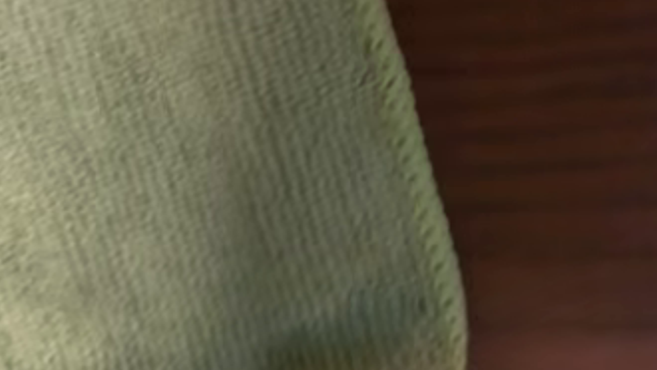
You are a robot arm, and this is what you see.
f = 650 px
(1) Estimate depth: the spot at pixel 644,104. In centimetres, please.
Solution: 10.6 centimetres
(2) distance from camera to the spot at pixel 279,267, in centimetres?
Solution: 10.1 centimetres
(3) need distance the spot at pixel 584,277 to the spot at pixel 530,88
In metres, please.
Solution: 0.031 metres
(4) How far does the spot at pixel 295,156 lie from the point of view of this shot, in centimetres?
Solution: 9.9 centimetres
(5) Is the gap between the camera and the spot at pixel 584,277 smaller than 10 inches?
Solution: yep
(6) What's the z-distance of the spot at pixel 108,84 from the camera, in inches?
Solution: 3.8 inches
